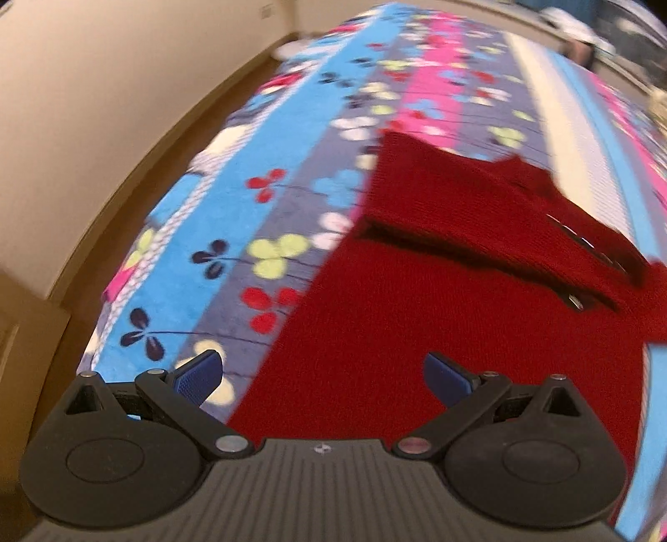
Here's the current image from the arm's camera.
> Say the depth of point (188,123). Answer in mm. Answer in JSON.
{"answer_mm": 1281}
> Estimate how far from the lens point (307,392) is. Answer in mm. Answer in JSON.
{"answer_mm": 279}
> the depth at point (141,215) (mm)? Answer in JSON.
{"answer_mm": 1076}
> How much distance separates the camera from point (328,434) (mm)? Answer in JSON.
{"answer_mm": 260}
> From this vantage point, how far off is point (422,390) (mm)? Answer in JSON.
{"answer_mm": 273}
